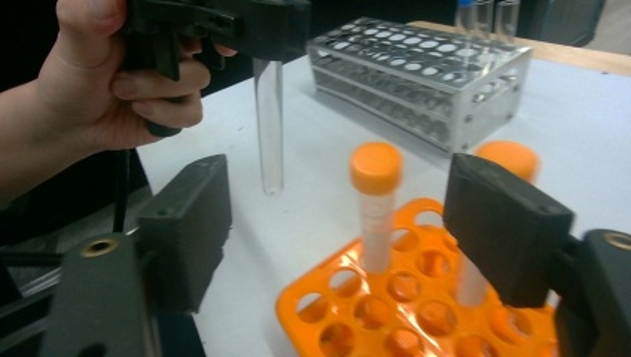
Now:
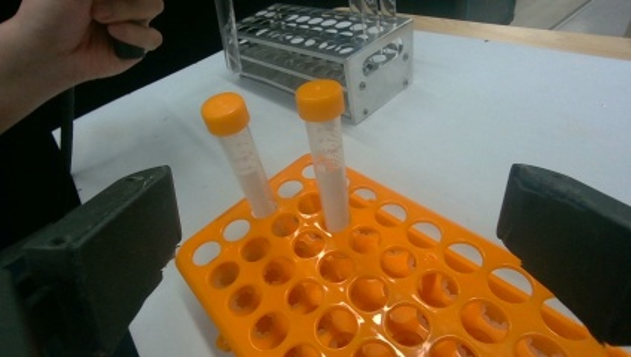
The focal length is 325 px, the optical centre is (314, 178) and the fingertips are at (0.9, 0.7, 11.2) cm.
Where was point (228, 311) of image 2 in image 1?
out of view
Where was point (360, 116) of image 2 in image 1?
[459, 150]
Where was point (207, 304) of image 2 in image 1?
out of view
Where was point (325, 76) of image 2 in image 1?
[422, 103]
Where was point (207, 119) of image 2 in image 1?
[355, 173]
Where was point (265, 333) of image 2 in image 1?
out of view
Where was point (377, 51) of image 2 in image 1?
[490, 82]
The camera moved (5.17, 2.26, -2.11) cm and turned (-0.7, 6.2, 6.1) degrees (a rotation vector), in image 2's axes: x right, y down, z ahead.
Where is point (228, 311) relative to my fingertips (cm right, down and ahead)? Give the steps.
In image 1: out of view, so can't triangulate
Depth by eye: about 16.1 cm
Right of the camera = (x - centre x) * depth / focal length = (228 - 314) * 16.1 / 325 = -4.3 cm
Down from the camera = (y - centre y) * depth / focal length = (311 - 178) * 16.1 / 325 = 6.6 cm
From the fingertips = (right, down, depth) - fingertips = (-4.3, 6.6, 16.1) - (0.9, 0.7, 11.2) = (-5.2, 5.9, 4.9) cm
Between the fingers? no
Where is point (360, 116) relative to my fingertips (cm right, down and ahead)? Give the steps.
In image 1: (459, 150)
Lens distortion: small
With the camera's turn undone = (459, 150) rotated by (0.7, -6.2, -6.1) degrees = (415, 134)
Shift in x = 415 - 360 = 55 px
Pixels from centre = 415 - 314 = 101 px
Depth = (focal length * move right - pixels from centre * move ahead) / shift = (325 * 5.17 - 101 * (-2.11)) / 55 = (1680.25 - (-213.11)) / 55 = 1893.36 / 55 = 34.4 cm
Right of the camera = (x - centre x) * depth / focal length = (360 - 314) * 34.4 / 325 = 4.9 cm
Down from the camera = (y - centre y) * depth / focal length = (116 - 178) * 34.4 / 325 = -6.6 cm
From the fingertips = (right, down, depth) - fingertips = (4.9, -6.6, 34.4) - (0.9, 0.7, 11.2) = (4.0, -7.3, 23.2) cm
Between the fingers? no
